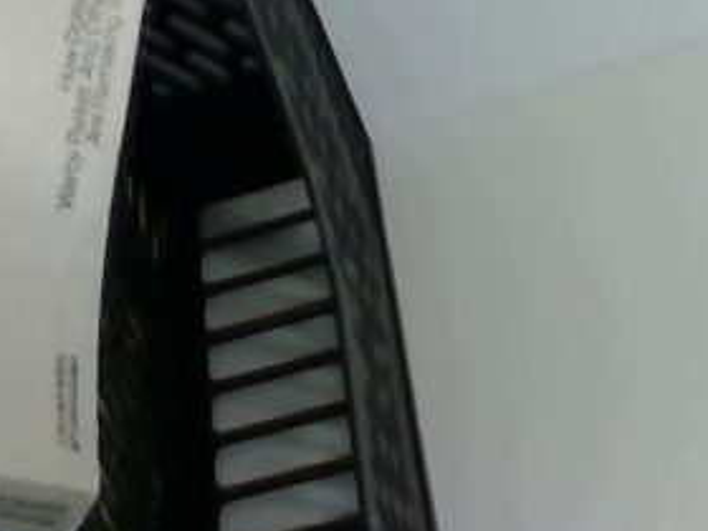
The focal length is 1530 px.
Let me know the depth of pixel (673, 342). 51 cm
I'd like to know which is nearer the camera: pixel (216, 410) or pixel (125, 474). Pixel (125, 474)
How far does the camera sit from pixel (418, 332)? 54 cm
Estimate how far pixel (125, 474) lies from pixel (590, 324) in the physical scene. 17 cm
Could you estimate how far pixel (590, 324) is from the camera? 52 cm
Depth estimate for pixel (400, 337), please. 54 cm
